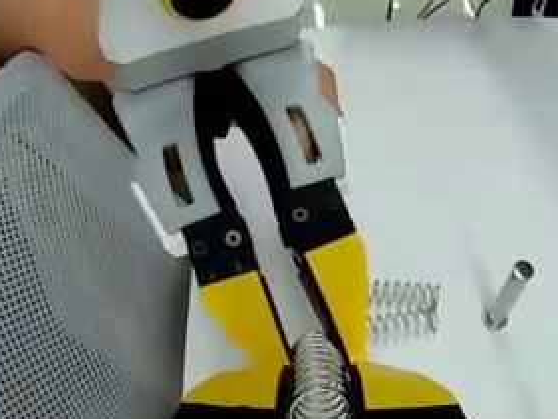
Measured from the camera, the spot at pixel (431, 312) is 23.8 centimetres away.
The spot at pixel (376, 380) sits 9.9 centimetres from the camera.
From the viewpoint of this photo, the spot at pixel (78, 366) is 20.2 centimetres away.
